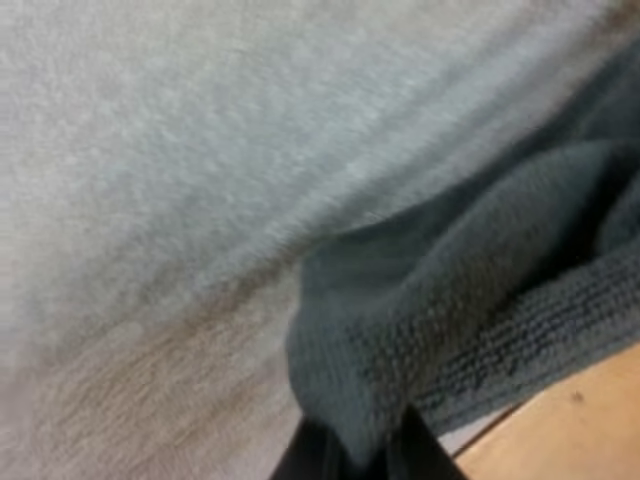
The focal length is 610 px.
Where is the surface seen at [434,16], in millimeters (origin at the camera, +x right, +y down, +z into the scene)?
(58, -135, 351)

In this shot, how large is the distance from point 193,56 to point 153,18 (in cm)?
3.1

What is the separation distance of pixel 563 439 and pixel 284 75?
268 mm

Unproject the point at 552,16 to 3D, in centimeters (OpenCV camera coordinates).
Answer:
(12.6, -13.5, 35.3)

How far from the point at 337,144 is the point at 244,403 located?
0.528 ft

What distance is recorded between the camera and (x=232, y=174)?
354 millimetres

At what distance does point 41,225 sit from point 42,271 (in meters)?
0.026

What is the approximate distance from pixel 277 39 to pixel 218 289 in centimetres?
14.8

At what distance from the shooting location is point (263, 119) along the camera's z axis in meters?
0.353

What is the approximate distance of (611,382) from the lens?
0.359 metres

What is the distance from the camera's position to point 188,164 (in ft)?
1.161

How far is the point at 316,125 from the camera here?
1.161ft

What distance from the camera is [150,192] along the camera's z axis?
1.161ft

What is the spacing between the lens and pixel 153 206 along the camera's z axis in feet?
1.162

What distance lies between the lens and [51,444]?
356mm

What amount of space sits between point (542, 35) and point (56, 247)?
306 millimetres

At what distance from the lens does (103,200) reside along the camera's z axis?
35.4cm

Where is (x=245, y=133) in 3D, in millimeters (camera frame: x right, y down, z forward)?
(-51, -68, 353)
